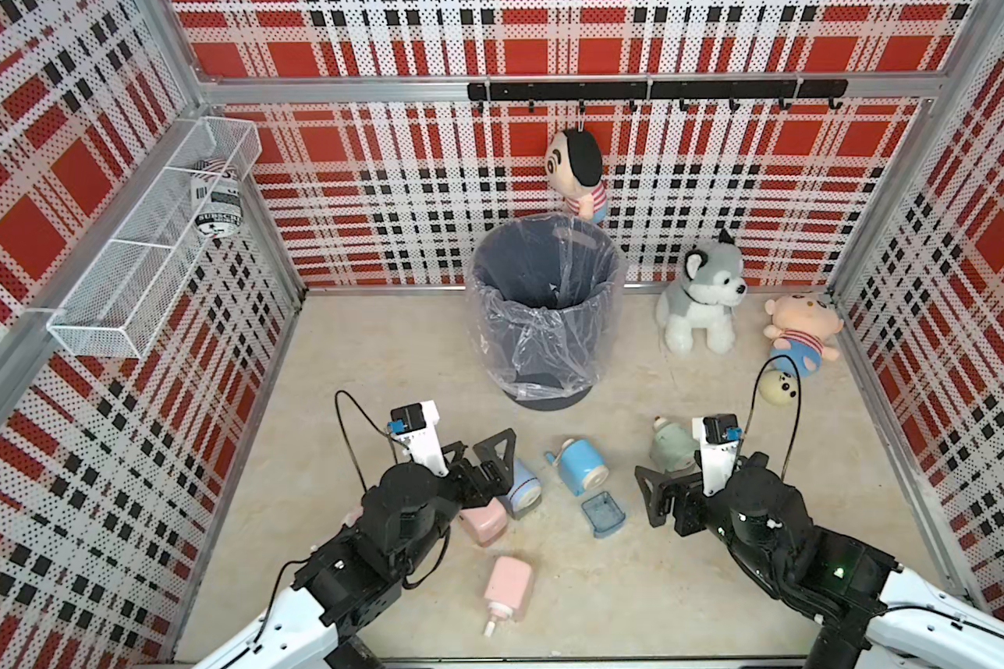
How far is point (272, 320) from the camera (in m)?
1.200
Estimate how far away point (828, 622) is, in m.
0.537
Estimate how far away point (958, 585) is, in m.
0.874
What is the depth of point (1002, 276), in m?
0.833
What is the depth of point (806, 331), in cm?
107.3
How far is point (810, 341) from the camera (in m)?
1.058
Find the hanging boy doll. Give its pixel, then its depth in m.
(583, 189), 0.946 m
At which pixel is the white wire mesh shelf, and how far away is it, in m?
(179, 214), 0.816 m
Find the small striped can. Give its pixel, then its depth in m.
(218, 209), 0.779 m
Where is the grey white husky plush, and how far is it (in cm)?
(704, 299), 102.6 cm
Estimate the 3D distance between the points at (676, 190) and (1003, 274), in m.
0.535
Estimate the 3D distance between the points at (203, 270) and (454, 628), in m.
0.708
